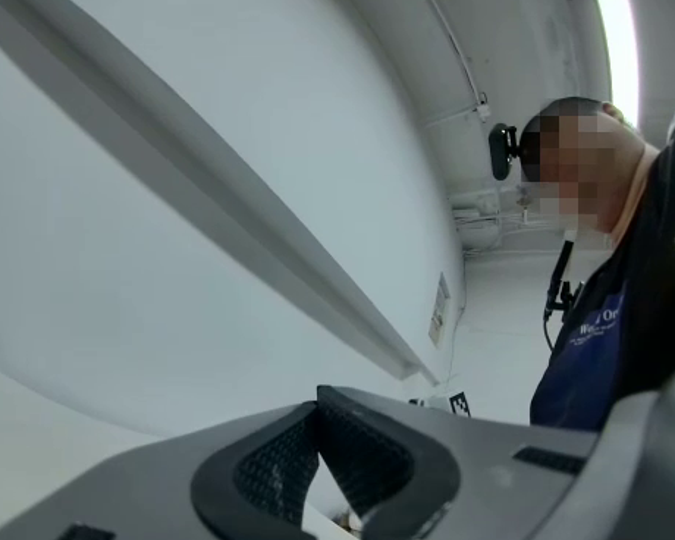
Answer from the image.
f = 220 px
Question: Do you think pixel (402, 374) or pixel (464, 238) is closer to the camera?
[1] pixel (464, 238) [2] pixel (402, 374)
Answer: 2

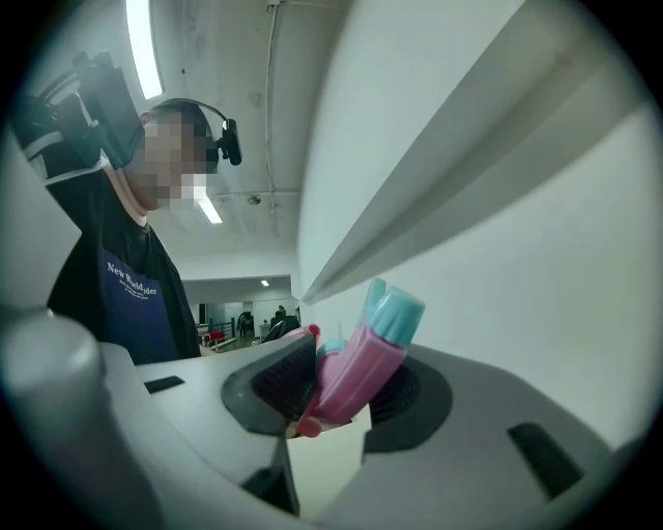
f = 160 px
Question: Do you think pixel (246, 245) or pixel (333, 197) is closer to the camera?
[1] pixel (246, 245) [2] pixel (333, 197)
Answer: 2

